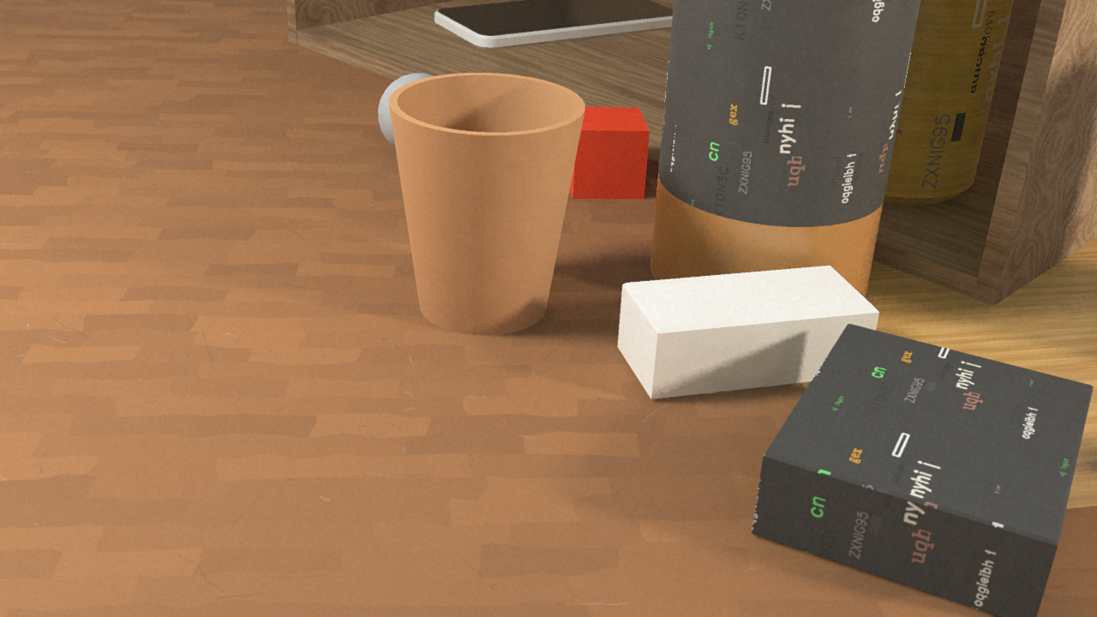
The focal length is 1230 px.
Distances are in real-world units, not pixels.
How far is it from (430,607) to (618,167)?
28.7cm

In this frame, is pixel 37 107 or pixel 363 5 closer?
pixel 37 107

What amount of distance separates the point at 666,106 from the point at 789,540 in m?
0.19

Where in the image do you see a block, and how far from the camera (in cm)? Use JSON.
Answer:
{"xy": [611, 154], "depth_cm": 55.5}

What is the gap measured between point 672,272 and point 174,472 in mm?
205

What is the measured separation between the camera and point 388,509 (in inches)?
13.88

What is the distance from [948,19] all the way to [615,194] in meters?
0.16

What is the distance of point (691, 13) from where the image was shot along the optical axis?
0.43 m

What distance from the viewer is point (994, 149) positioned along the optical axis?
622 millimetres

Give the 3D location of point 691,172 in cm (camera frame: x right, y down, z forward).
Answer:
(5.3, -5.0, 45.4)

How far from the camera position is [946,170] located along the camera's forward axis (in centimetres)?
53.9

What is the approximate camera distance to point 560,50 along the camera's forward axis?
29.45 inches

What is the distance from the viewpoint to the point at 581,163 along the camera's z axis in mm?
556

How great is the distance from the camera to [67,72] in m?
0.70

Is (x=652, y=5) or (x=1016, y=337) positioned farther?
(x=652, y=5)

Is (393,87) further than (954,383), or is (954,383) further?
(393,87)

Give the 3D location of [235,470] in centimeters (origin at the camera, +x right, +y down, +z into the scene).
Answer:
(-9.4, 4.8, 36.6)

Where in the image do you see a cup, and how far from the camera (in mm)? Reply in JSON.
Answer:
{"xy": [485, 194], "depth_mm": 412}

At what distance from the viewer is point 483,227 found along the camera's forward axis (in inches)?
16.52
